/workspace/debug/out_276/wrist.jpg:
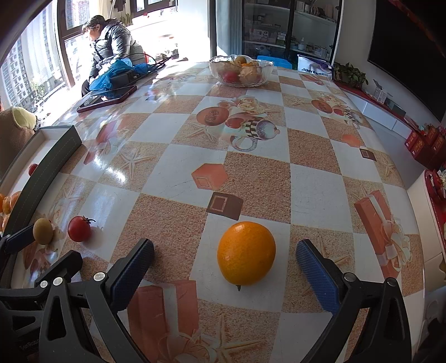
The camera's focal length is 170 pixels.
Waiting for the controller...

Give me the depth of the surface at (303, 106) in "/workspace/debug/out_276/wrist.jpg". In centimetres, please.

Around 24 cm.

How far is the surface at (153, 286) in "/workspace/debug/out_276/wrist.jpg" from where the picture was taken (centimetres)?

Around 9 cm.

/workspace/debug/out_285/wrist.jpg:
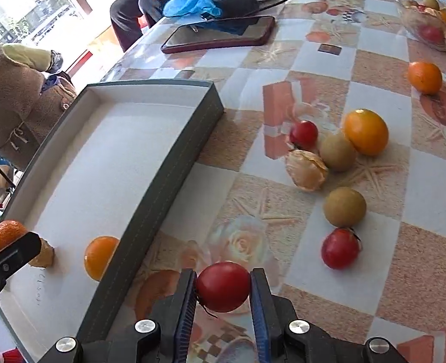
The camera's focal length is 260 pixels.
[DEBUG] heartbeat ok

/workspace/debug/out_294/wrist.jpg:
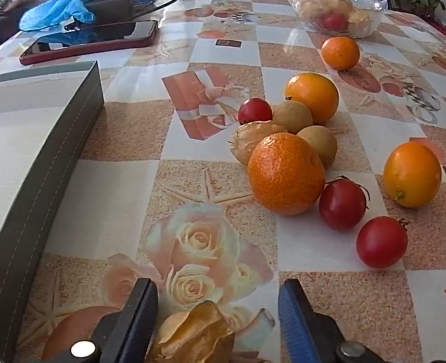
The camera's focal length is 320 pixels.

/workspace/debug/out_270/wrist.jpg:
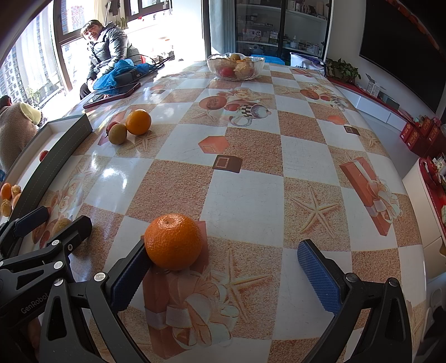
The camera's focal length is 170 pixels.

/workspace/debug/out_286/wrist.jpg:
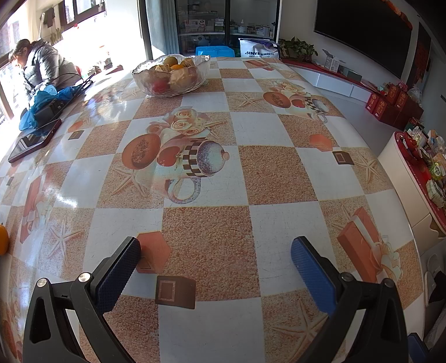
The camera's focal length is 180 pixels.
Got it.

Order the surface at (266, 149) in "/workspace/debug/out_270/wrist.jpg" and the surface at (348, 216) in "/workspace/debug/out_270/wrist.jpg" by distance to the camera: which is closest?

The surface at (348, 216) in "/workspace/debug/out_270/wrist.jpg".

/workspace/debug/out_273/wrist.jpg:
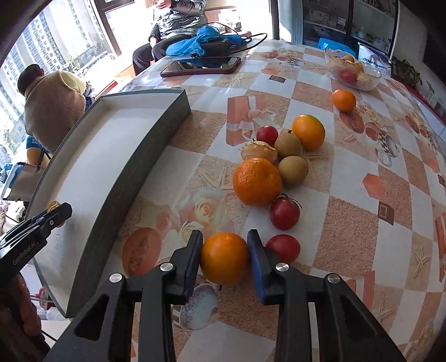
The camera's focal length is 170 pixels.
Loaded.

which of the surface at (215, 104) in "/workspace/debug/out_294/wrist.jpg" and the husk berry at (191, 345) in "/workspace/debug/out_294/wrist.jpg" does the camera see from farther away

The surface at (215, 104) in "/workspace/debug/out_294/wrist.jpg".

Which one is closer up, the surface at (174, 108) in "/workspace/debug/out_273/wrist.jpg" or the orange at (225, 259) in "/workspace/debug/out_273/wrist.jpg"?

The orange at (225, 259) in "/workspace/debug/out_273/wrist.jpg".

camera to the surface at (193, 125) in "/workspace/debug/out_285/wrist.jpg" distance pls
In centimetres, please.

Around 21 cm.

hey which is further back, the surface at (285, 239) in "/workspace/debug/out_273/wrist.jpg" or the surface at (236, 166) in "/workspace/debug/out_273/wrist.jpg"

The surface at (236, 166) in "/workspace/debug/out_273/wrist.jpg".

